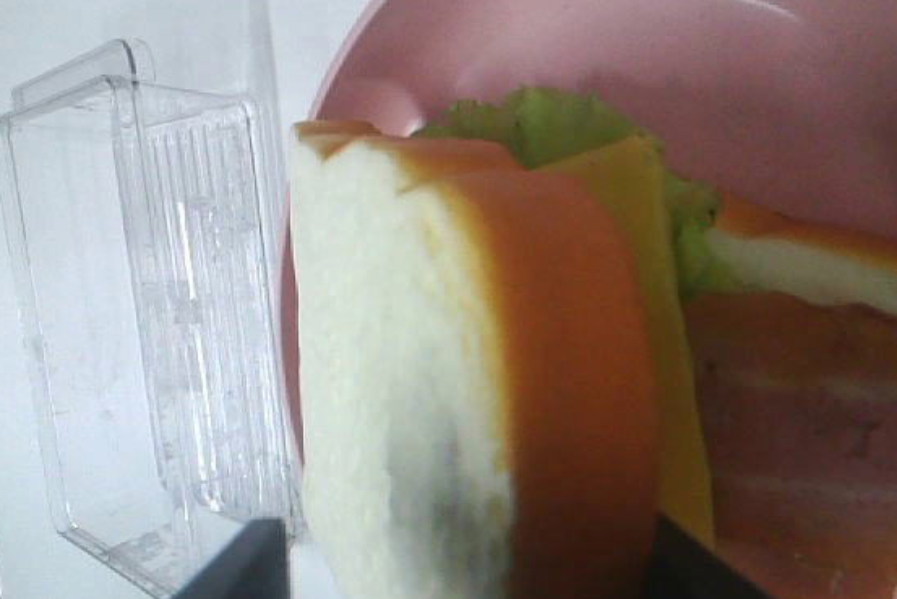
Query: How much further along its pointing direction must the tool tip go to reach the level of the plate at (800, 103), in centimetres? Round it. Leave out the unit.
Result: 5
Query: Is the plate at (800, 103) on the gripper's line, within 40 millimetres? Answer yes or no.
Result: no
